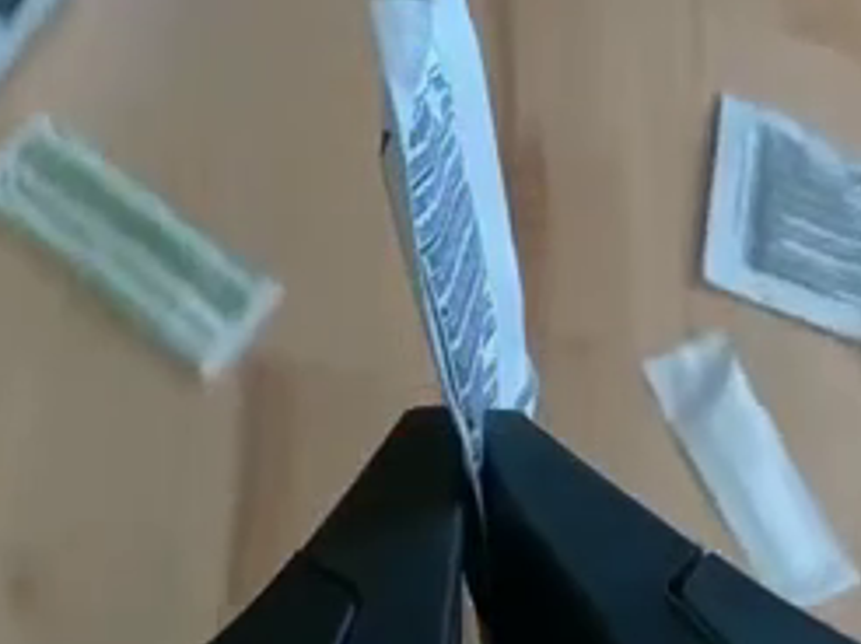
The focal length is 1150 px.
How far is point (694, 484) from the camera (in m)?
0.236
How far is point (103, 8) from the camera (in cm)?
24.3
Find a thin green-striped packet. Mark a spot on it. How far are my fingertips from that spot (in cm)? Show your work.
Where the fingertips would meet: pixel (492, 474), depth ≈ 10.9 cm
Thin green-striped packet: pixel (47, 183), depth ≈ 22.2 cm
Ahead = object depth − fingertip depth = 22.2 − 10.9 = 11.3 cm
Right of the fingertips ≈ -7.5 cm
Down from the fingertips ≈ -3.7 cm
Distance = √(ahead² + right² + down²) = √(11.3² + (-7.5)² + (-3.7)²) = 14.1 cm
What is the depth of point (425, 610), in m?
0.067
